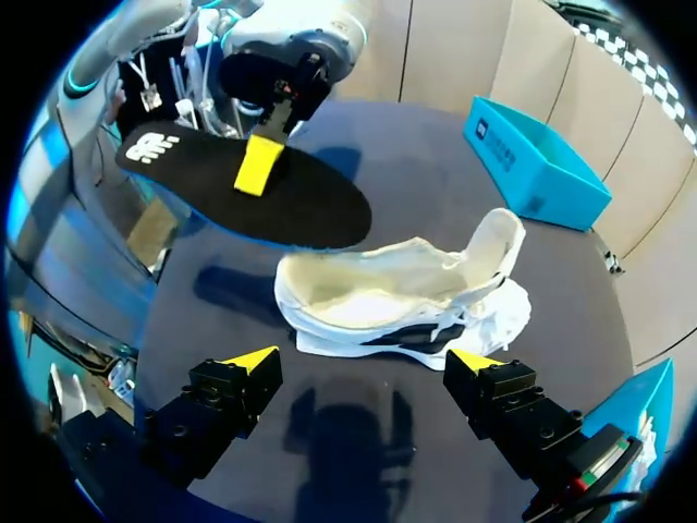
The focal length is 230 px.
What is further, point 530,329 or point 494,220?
point 530,329

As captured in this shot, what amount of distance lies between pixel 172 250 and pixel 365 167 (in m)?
0.40

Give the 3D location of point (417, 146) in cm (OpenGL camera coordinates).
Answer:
(13.1, 29.7, -49.3)

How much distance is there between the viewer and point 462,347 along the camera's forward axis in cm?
20.5

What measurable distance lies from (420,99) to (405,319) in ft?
6.17

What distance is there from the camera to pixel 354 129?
0.53 metres

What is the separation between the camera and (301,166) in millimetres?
165

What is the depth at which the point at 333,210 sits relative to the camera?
0.17 metres

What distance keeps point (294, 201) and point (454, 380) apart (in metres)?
0.16

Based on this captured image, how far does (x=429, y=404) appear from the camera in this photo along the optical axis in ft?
0.70

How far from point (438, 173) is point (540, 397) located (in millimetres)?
459

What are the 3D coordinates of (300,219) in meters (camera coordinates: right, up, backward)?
(-0.046, 0.035, -0.159)

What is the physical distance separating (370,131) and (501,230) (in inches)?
20.28

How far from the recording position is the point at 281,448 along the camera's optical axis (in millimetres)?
178

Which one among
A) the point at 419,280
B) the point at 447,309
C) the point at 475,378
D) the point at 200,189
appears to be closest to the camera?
the point at 475,378

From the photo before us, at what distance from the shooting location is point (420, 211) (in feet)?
1.20

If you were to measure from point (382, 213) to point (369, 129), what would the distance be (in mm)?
334

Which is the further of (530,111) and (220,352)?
(530,111)

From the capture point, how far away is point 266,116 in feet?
0.45

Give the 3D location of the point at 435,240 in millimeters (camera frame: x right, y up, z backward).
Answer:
(108, 43, -335)

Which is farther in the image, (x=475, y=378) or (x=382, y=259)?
(x=382, y=259)

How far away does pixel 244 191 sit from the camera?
140 mm

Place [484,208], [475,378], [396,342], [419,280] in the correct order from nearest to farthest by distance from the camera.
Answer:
[475,378] < [396,342] < [419,280] < [484,208]
